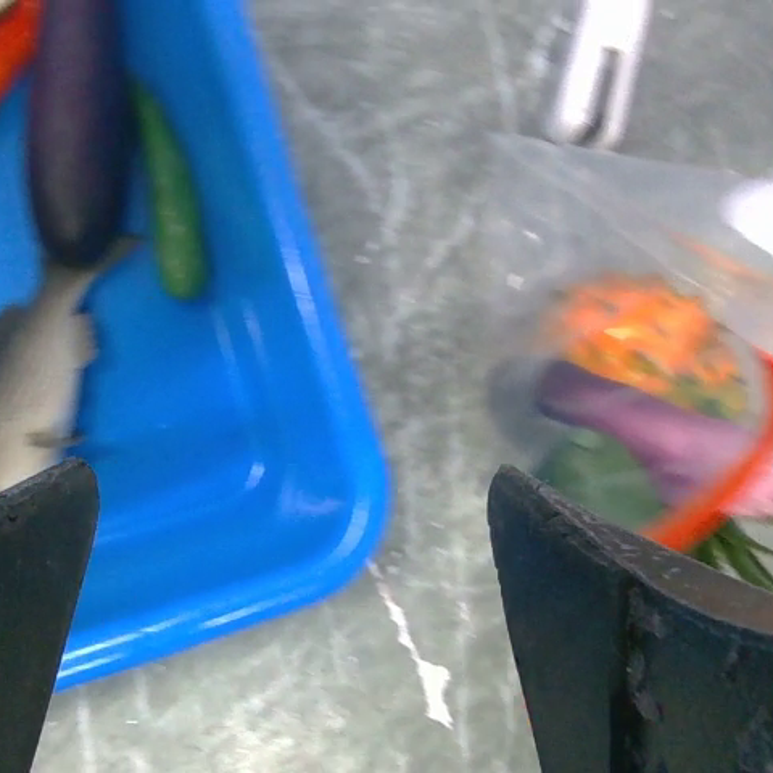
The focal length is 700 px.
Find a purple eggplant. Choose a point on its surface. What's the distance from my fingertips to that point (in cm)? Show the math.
Where the fingertips would meet: pixel (290, 472), depth ≈ 14.9 cm
Purple eggplant: pixel (81, 129), depth ≈ 33.3 cm
Forward = object depth - fingertip depth = 33.3 - 14.9 = 18.4 cm
Right of the fingertips ≈ -10.8 cm
Down from the fingertips ≈ -14.3 cm
Total distance = sqrt(forward^2 + right^2 + down^2) = sqrt(18.4^2 + (-10.8)^2 + (-14.3)^2) = 25.7 cm
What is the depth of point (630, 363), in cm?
31.9
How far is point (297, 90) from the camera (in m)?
0.41
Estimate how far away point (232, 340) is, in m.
0.38
